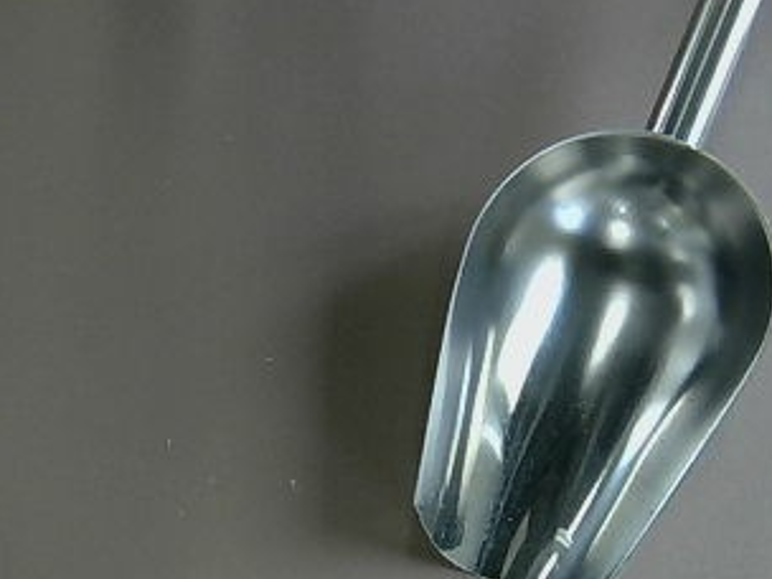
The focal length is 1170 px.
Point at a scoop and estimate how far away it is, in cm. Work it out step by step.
Position in the image: (610, 300)
Edge pixels: (504, 181), (771, 252)
Apparent size = √((771 − 504)² + (252 − 181)²) = 276 px
Physical size ≈ 8.6 cm
Depth = focal length × physical size ÷ apparent size = 1170 × 8.6 ÷ 276 = 36.5 cm
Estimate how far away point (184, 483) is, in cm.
39.5
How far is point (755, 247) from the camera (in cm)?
36.5
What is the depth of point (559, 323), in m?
0.386
